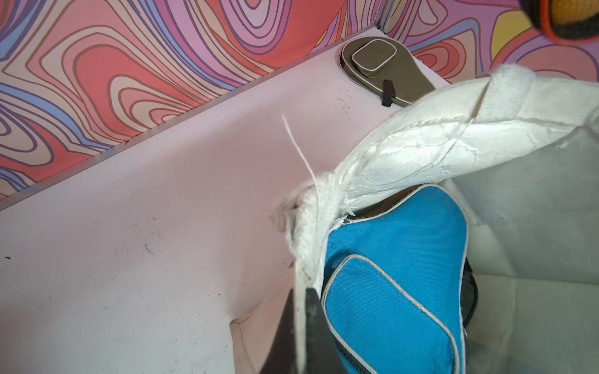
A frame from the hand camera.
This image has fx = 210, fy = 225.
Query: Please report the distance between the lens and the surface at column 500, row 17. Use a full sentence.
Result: From the look of it, the surface at column 500, row 17 is 509 mm from the camera.
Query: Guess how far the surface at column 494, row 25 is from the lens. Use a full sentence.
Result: From the look of it, the surface at column 494, row 25 is 522 mm from the camera.
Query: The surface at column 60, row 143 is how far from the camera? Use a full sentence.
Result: The estimated depth of the surface at column 60, row 143 from the camera is 376 mm.
